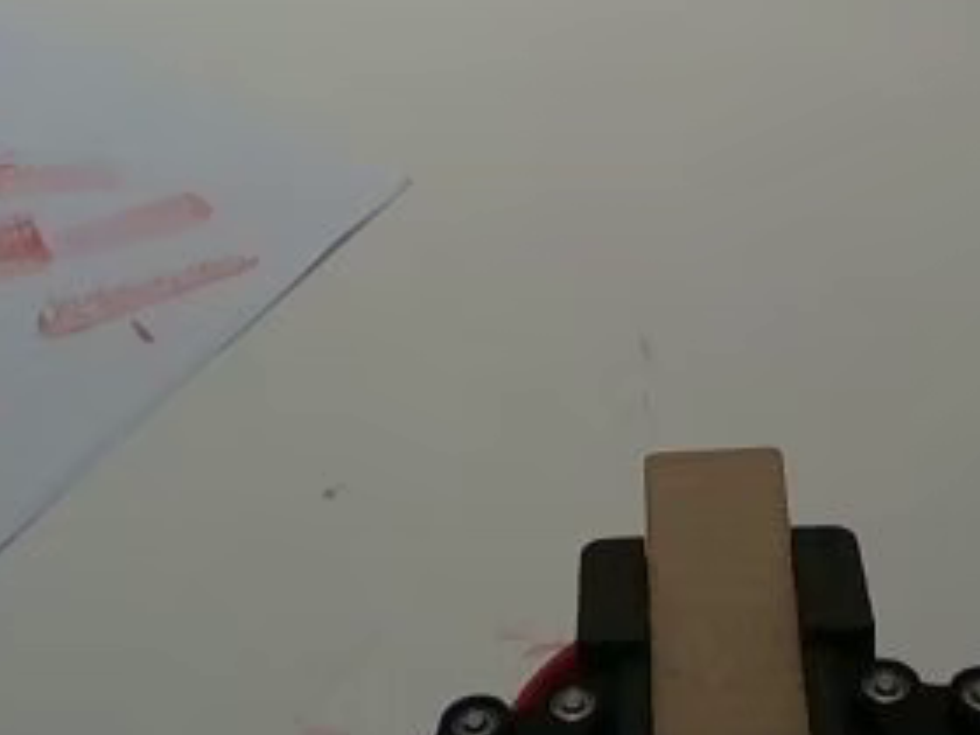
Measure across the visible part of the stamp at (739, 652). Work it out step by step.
Actual span: about 1.6 cm
Endpoints: (651, 658), (798, 649)
Span in the image = sqrt((798 - 651)^2 + (658 - 649)^2) = 147 px
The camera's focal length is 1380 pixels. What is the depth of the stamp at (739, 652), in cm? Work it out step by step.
Depth = focal length * actual span / span in the image = 1380 * 1.6 / 147 = 15.0 cm
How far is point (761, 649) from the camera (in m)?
0.152
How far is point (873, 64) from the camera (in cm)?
34.8
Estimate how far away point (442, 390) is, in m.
0.261
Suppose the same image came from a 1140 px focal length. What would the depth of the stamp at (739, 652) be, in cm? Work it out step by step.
Depth = focal length * actual span / span in the image = 1140 * 1.6 / 147 = 12.4 cm
